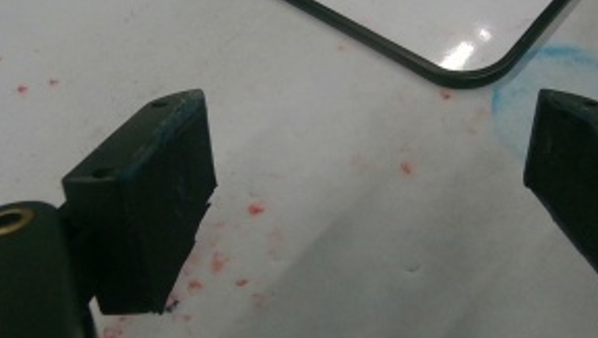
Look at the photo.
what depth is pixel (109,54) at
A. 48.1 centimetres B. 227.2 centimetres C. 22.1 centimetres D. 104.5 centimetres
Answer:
C
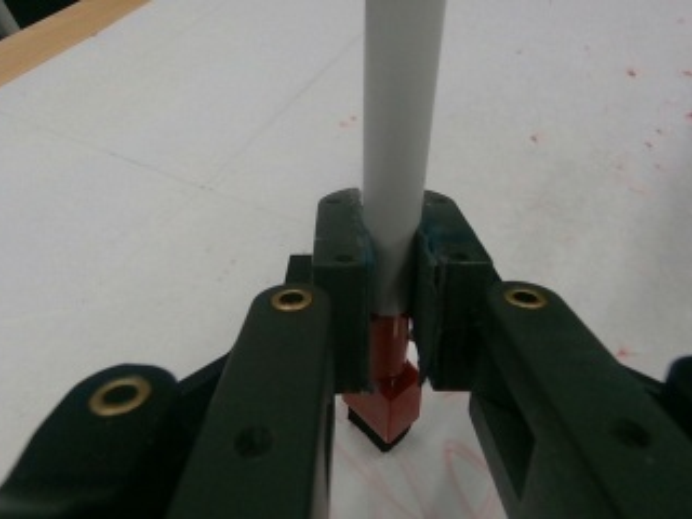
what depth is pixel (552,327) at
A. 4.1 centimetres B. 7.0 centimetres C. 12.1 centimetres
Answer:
B
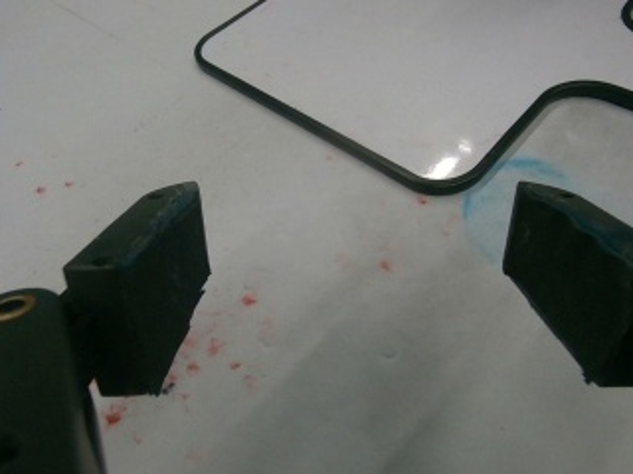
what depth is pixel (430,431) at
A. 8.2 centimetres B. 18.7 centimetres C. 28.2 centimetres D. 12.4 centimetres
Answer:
B
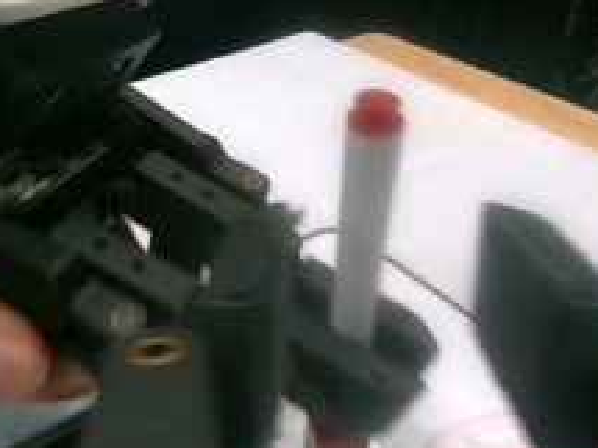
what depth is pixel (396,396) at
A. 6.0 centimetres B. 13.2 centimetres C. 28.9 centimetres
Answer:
B
